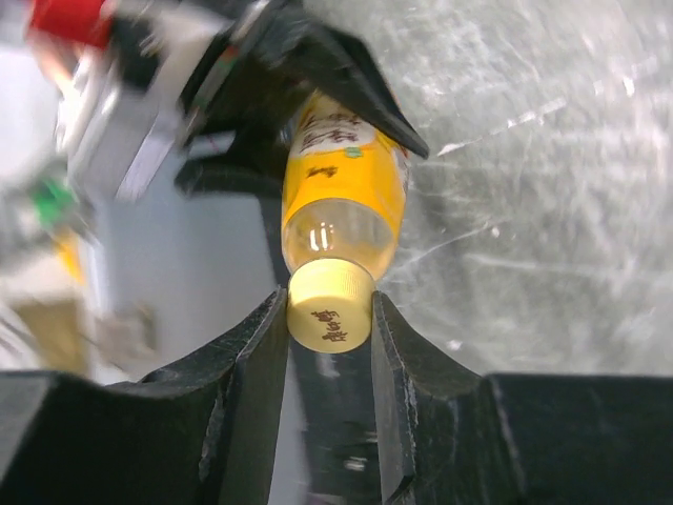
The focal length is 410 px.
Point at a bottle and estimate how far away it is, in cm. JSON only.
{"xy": [347, 176], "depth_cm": 17.4}
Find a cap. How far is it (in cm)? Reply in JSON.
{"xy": [330, 291], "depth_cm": 13.1}
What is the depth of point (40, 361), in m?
0.82
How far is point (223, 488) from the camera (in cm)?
7.6
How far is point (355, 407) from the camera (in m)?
0.42
